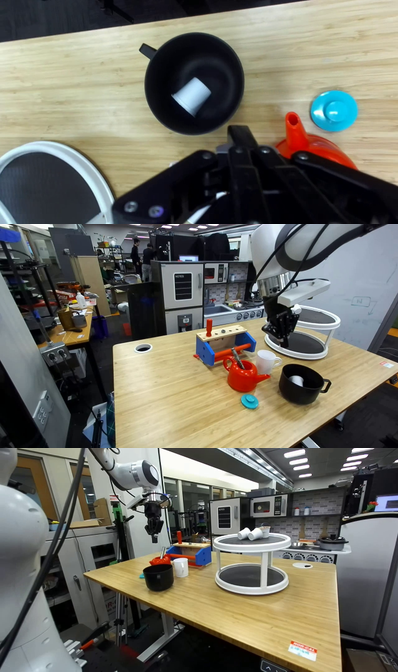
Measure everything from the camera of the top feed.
**Question:** What's the grasp width for the white cup at [192, 96]? Report lengths in centimeters. A rough figure will do. Write numbers in words.
**Answer:** five centimetres

